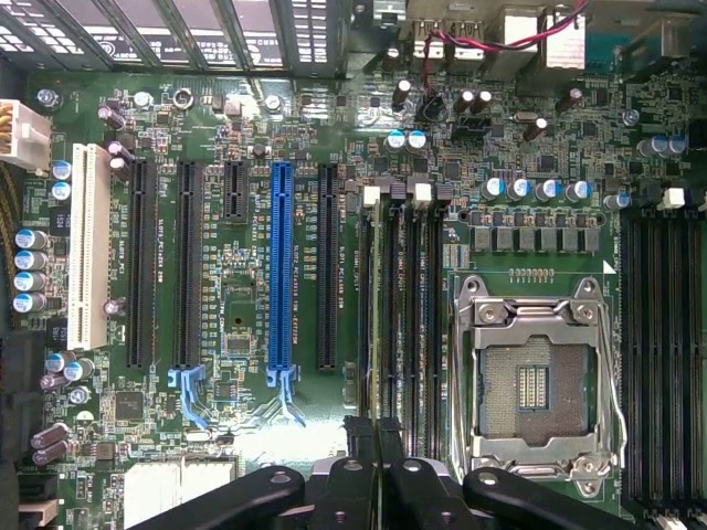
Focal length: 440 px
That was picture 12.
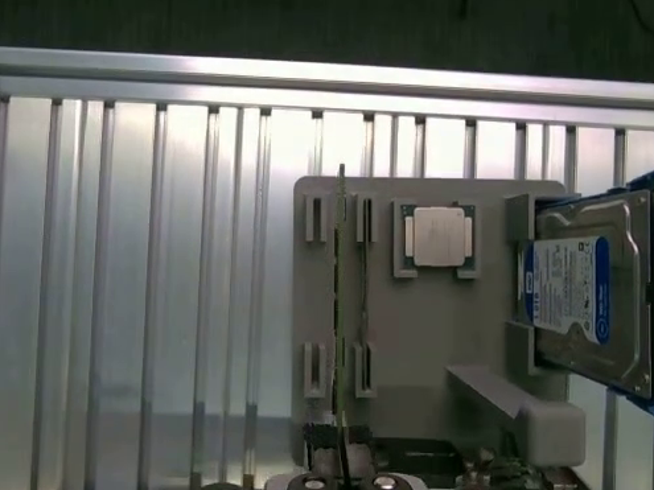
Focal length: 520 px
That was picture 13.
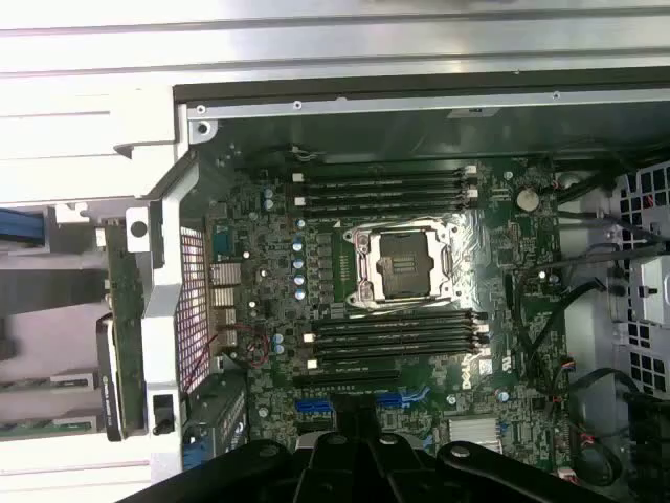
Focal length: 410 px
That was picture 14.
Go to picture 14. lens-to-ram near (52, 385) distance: 0.35 m
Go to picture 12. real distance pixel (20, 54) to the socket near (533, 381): 0.27 m
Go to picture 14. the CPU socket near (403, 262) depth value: 0.36 m
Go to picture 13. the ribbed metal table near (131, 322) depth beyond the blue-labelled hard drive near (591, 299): 0.09 m
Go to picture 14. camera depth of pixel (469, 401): 0.36 m
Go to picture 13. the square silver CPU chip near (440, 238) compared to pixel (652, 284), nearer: pixel (652, 284)
